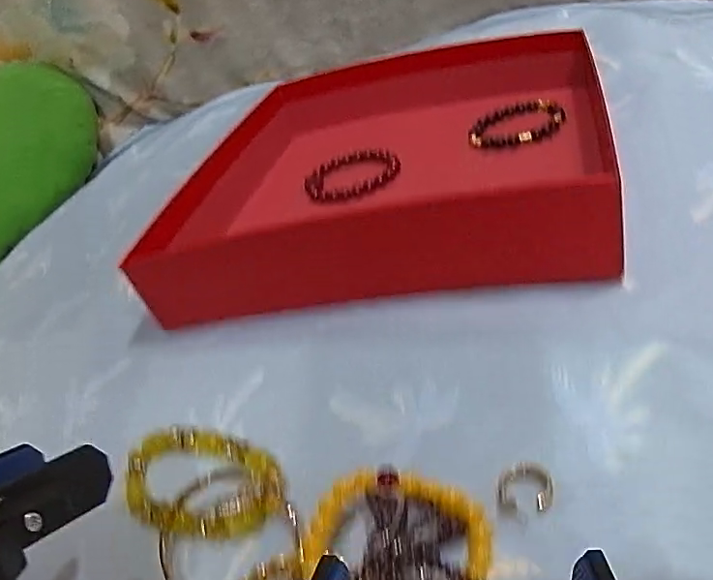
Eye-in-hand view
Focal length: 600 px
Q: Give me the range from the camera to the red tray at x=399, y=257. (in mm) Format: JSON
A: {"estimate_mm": 253}
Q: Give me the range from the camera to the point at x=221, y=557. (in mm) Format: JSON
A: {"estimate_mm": 197}
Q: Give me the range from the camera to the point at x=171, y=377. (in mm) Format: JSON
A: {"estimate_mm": 288}
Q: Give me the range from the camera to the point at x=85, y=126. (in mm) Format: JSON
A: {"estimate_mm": 679}
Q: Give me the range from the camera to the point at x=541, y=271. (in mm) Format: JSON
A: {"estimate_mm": 240}
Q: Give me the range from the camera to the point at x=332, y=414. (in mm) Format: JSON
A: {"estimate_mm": 230}
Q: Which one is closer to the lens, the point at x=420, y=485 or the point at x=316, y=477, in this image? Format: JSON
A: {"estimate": "point at x=420, y=485"}
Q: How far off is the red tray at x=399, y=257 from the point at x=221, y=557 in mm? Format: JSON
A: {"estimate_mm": 139}
